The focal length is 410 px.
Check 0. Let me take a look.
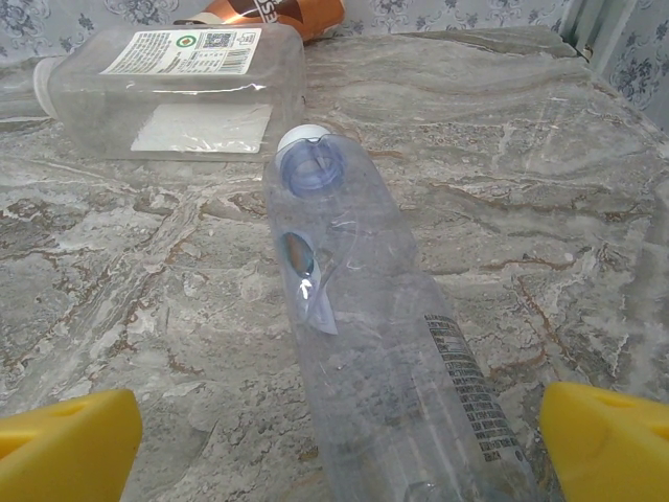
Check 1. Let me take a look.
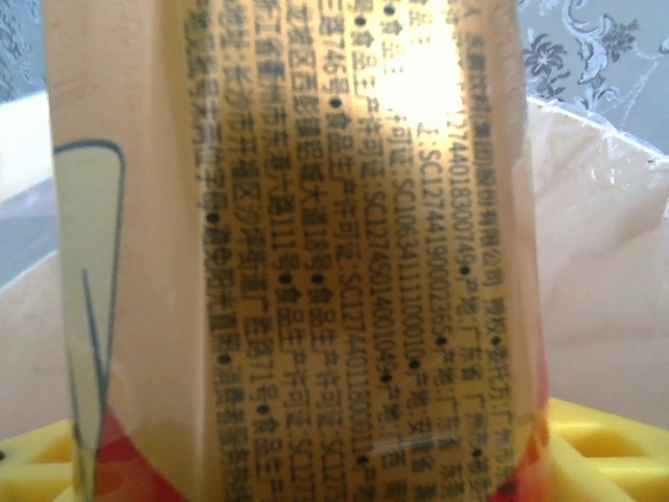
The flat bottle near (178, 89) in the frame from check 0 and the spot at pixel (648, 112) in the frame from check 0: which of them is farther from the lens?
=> the spot at pixel (648, 112) in the frame from check 0
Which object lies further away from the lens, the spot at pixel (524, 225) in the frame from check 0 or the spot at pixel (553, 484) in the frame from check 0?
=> the spot at pixel (524, 225) in the frame from check 0
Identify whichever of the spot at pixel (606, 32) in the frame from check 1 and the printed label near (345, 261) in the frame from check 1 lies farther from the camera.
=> the spot at pixel (606, 32) in the frame from check 1
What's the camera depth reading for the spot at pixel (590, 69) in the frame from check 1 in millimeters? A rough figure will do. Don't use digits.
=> one hundred fifty-four millimetres
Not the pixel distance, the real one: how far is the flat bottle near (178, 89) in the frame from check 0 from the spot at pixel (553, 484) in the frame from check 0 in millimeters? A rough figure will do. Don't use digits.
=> two hundred fifty-one millimetres
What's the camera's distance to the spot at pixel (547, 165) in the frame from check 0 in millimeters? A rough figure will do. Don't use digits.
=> two hundred forty-nine millimetres
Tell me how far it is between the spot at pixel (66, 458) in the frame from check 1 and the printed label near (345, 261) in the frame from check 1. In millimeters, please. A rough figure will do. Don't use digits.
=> sixty millimetres
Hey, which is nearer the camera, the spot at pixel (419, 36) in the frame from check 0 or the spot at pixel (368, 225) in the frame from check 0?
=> the spot at pixel (368, 225) in the frame from check 0
